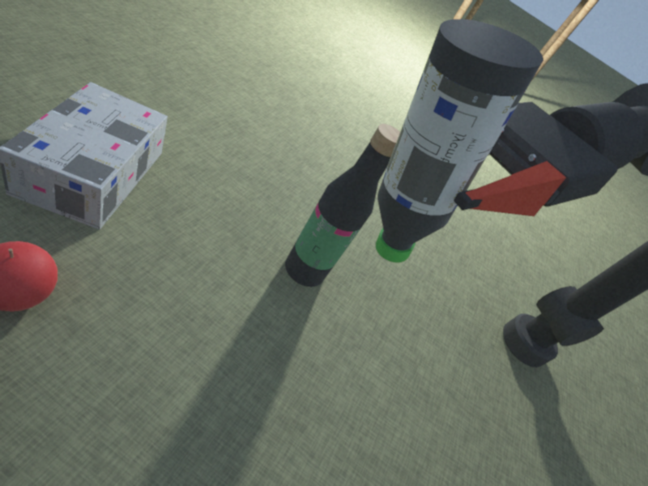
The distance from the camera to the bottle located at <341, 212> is 43.5 centimeters.
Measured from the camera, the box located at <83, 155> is 43.3 centimeters away.
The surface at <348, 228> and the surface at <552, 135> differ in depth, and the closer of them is the surface at <552, 135>.
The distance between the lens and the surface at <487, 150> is 23.2 centimeters.
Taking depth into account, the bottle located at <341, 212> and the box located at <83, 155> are 28.7 centimeters apart.
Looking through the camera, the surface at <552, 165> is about 27.6 centimeters away.
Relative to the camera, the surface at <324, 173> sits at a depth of 71.3 centimeters.
